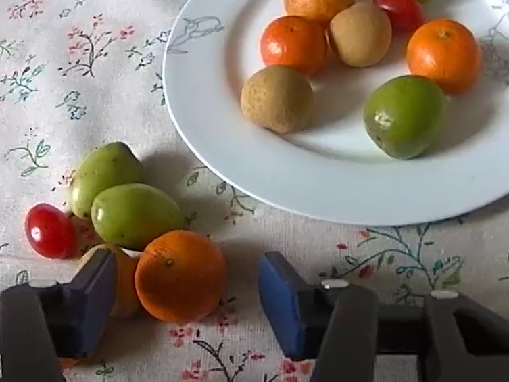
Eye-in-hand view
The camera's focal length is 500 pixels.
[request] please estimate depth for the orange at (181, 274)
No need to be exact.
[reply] The camera is 16 centimeters from the orange at (181, 274).
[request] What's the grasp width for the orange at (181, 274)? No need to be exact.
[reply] Close to 3 centimeters.
